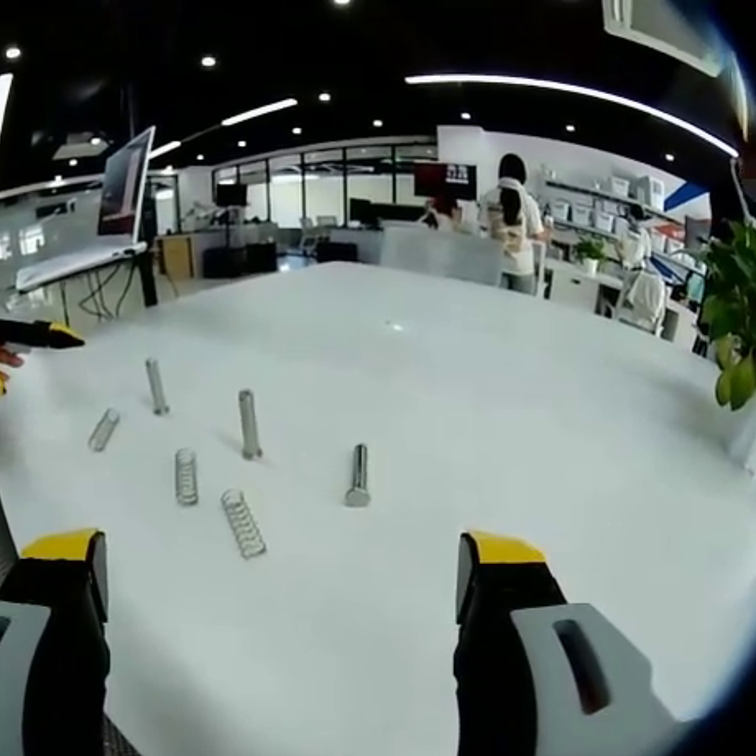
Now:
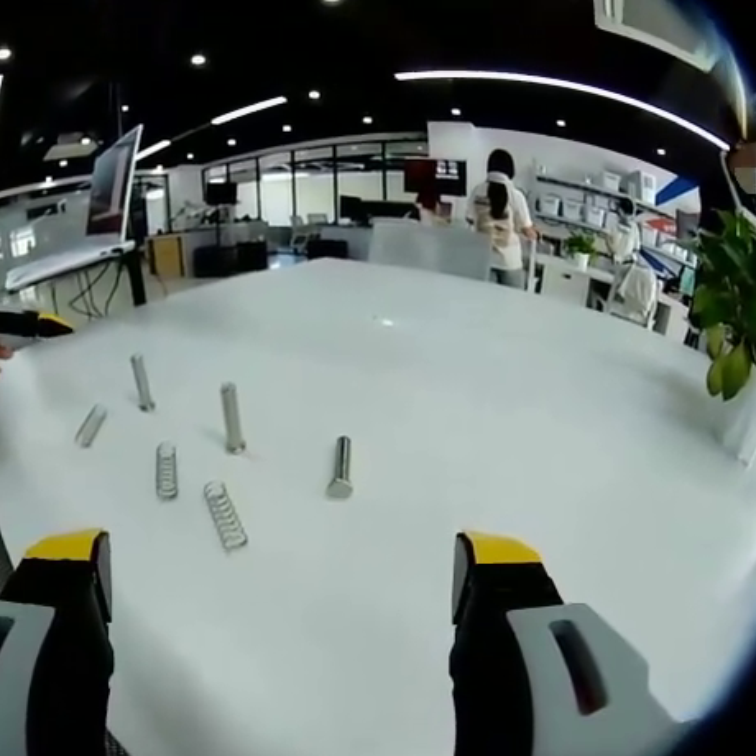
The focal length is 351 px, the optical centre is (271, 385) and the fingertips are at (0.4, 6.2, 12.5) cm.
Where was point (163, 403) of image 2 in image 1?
[177, 407]
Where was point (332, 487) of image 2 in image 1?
[350, 495]
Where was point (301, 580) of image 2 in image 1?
[318, 588]
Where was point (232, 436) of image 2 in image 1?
[249, 442]
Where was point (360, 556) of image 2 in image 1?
[376, 564]
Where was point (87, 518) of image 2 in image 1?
[92, 521]
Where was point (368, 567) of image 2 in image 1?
[383, 575]
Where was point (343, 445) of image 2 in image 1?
[360, 453]
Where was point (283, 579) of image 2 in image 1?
[300, 587]
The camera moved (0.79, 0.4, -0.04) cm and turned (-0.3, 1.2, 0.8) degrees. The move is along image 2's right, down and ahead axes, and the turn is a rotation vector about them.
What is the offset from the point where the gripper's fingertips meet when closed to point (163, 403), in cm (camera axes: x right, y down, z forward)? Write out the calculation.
Same point in image 1: (177, 407)
Lens distortion: small
Corrected for the turn = (177, 407) rotated by (0.3, -1.2, -0.8) degrees = (169, 407)
Disparity in x = 169 - 163 = 6 px, too small to triangulate
Estimated depth ≈ 35.6 cm
Right of the camera ≈ -11.3 cm
Down from the camera ≈ 1.9 cm
From the fingertips = (right, down, depth) - fingertips = (-11.3, 1.9, 35.6) - (0.4, 6.2, 12.5) = (-11.7, -4.3, 23.1) cm
Between the fingers? no
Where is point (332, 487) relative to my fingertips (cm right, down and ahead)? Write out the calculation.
Same point in image 1: (350, 495)
Lens distortion: too large to triangulate
Estimated depth ≈ 22.9 cm
Right of the camera ≈ 4.2 cm
Down from the camera ≈ 6.9 cm
From the fingertips = (right, down, depth) - fingertips = (4.2, 6.9, 22.9) - (0.4, 6.2, 12.5) = (3.8, 0.7, 10.4) cm
Between the fingers? no
